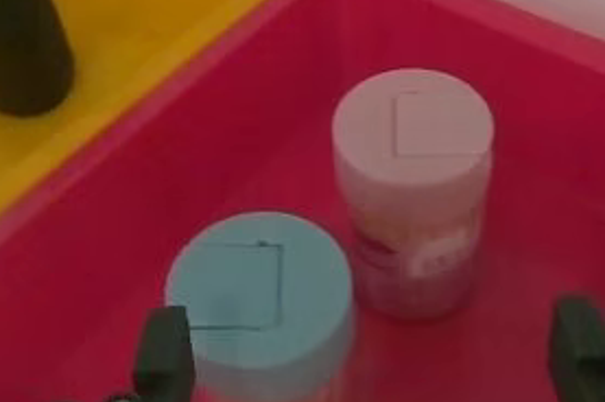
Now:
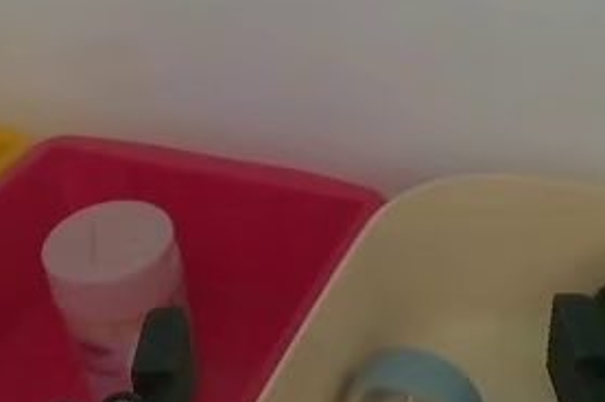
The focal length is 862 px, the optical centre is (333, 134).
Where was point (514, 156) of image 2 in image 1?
out of view
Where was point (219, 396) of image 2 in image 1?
[496, 307]
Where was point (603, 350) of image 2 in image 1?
on the gripper
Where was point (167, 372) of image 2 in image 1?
on the gripper
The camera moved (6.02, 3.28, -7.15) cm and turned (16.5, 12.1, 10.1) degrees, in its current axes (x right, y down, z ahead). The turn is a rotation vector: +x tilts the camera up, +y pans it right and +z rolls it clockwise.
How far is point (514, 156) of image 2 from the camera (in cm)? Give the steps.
Match in image 1: out of view, so can't triangulate
Depth by eye ~ 38.6 cm
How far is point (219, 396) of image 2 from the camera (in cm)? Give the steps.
Match in image 1: (496, 307)
Lens distortion: small
Corrected for the turn = (496, 307) rotated by (-16.5, -12.1, -10.1) degrees = (372, 563)
Shift in y = 563 - 396 = 167 px
Pixels from centre = 563 - 134 = 429 px
Depth = (focal length * move down - pixels from centre * move ahead) / shift = (862 * 3.28 - 429 * (-7.15)) / 167 = (2827.36 - (-3067.35)) / 167 = 5894.71 / 167 = 35.3 cm
